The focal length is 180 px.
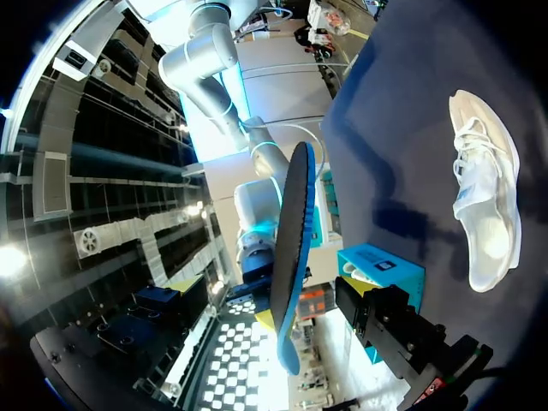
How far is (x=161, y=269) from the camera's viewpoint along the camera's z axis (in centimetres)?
463.7

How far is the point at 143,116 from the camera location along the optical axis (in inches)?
166.52

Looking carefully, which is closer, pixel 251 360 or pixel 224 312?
pixel 251 360

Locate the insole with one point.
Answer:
(291, 257)

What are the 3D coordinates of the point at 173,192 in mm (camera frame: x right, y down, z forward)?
(-3605, -642, 5891)

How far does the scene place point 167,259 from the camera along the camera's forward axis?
5.05m

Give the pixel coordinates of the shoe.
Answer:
(487, 200)

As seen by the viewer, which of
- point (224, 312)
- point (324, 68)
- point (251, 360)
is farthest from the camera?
point (224, 312)

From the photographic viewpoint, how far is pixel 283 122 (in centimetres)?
204.2

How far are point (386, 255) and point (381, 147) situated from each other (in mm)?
338

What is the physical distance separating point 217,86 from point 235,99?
130.7cm

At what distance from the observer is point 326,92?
79.64 inches

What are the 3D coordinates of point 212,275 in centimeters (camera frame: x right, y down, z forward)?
(-252.9, 278.2, 706.3)

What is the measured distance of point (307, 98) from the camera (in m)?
2.02

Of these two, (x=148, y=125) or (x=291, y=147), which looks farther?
(x=148, y=125)

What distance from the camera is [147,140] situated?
4520 millimetres

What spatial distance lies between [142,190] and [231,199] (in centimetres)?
402.9

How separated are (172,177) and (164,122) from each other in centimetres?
214.6

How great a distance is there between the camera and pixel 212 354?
522.3 centimetres
